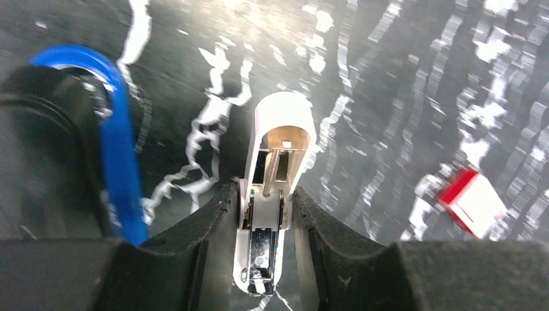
* **lens-to-spot at pixel (45, 194) distance (mm):** 87
* **deeper of the spot at pixel (535, 95) and the spot at pixel (401, 78):** spot at pixel (535, 95)
* **camera-to-spot at pixel (487, 186) distance (mm):** 231
* **distance from the spot at pixel (401, 78) to the spot at pixel (487, 186) (mm):** 134
* **viewer distance to the spot at pixel (535, 74) (mm):** 218
* **3D dist the spot at pixel (535, 95) to the spot at pixel (45, 194) (mm):** 328
* **distance from camera to the spot at pixel (223, 24) (mm):** 134
* **d(the spot at pixel (223, 24), the spot at pixel (173, 19)) (mm):** 23
